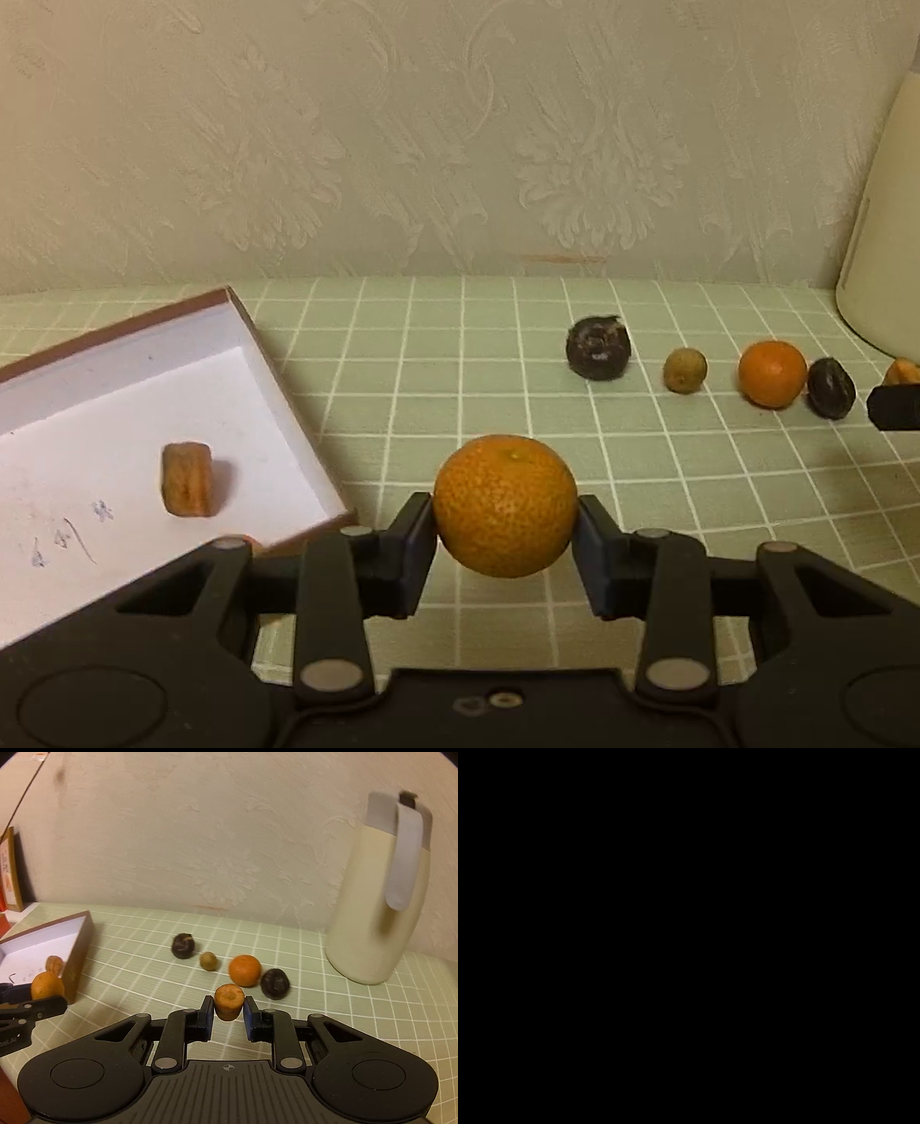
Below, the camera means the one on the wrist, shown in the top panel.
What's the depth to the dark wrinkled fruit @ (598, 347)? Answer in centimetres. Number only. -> 33.7
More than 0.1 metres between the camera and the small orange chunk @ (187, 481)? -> Yep
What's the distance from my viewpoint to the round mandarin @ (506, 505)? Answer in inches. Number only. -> 5.3
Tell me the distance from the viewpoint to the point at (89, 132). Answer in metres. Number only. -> 0.389
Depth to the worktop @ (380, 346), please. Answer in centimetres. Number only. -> 37.3
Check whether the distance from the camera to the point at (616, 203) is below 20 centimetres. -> Nope
